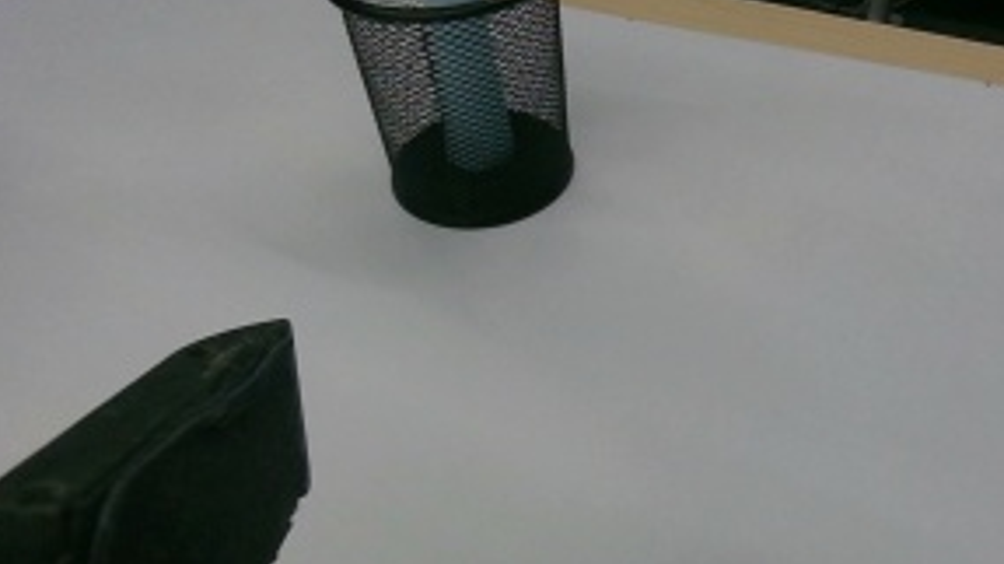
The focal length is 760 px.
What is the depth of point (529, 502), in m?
0.231
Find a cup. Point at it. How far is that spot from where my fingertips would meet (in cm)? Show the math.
Where the fingertips would meet: pixel (663, 341), depth ≈ 11.2 cm
Cup: pixel (460, 61), depth ≈ 26.6 cm
Forward = object depth - fingertip depth = 26.6 - 11.2 = 15.4 cm
Right of the fingertips ≈ -5.9 cm
Down from the fingertips ≈ -8.9 cm
Total distance = √(forward² + right² + down²) = √(15.4² + (-5.9)² + (-8.9)²) = 18.7 cm
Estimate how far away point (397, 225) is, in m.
0.325
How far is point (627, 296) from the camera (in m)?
0.291
